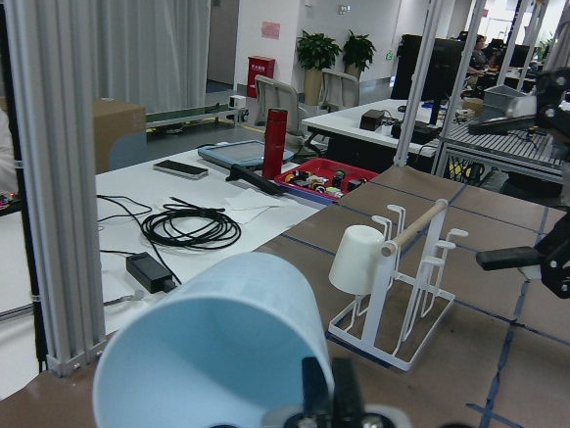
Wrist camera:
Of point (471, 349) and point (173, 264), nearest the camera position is point (471, 349).
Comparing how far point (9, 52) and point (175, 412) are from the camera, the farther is point (9, 52).
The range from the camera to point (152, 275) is 33.9 in.
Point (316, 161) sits 62.5 in from the camera.
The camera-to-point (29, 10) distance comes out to 15.4 in.
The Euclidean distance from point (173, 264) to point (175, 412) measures 31.9 in.
